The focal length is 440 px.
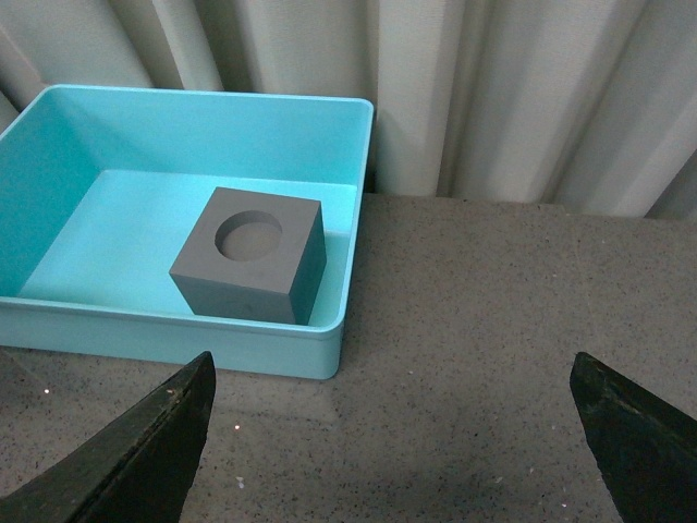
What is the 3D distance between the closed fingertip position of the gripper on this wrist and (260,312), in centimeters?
22.9

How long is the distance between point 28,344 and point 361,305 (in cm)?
27.2

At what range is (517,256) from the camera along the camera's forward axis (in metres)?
0.409

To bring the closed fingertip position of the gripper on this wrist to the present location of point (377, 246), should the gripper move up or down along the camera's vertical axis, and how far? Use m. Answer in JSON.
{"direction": "up", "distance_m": 0.042}

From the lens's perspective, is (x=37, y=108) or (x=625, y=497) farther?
(x=37, y=108)

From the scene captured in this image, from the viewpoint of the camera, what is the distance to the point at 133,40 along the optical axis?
0.390 m

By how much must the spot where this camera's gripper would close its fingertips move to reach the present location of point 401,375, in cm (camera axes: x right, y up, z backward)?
(3.3, -6.3, -24.0)

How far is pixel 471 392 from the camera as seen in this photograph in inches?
13.03

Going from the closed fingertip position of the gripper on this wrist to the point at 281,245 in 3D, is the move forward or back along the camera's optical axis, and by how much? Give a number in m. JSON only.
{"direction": "forward", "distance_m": 0.215}

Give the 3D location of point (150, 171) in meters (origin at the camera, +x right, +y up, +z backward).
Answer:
(-0.222, 0.107, -0.483)

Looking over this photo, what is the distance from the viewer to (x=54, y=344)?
1.110 ft

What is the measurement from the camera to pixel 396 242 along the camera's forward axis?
42.1 cm

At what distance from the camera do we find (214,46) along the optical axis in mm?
394

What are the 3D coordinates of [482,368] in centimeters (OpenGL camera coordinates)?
(10.6, -8.1, -34.2)

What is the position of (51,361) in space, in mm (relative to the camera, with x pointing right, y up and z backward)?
(-245, -78, -353)

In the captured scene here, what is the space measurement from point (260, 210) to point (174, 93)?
0.544ft

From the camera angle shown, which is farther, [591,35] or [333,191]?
[333,191]

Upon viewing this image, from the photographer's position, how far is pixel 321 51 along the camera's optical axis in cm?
37.3

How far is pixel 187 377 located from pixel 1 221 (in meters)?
0.395

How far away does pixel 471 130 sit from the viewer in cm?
43.9

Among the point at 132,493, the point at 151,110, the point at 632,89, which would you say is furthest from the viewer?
the point at 151,110

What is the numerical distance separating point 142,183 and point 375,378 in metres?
0.334

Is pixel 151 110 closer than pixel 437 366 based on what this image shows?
No

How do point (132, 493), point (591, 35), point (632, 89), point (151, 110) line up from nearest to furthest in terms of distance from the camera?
point (132, 493)
point (591, 35)
point (632, 89)
point (151, 110)

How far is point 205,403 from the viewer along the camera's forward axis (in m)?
0.093

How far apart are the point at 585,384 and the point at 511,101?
356 millimetres

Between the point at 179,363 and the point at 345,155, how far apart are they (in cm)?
24.9
